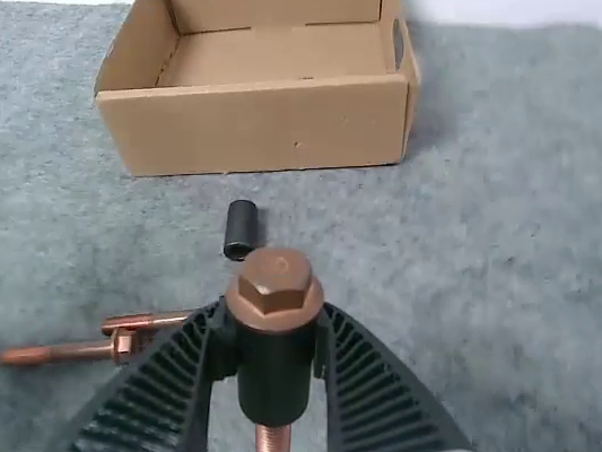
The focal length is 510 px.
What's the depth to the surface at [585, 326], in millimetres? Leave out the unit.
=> 256
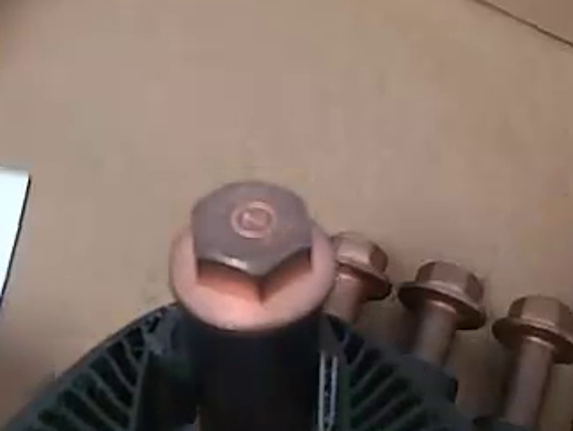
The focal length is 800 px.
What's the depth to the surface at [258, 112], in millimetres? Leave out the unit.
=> 218
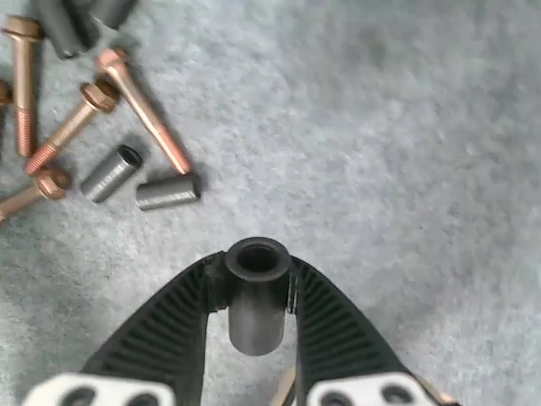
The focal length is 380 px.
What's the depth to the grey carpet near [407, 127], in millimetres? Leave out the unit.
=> 211
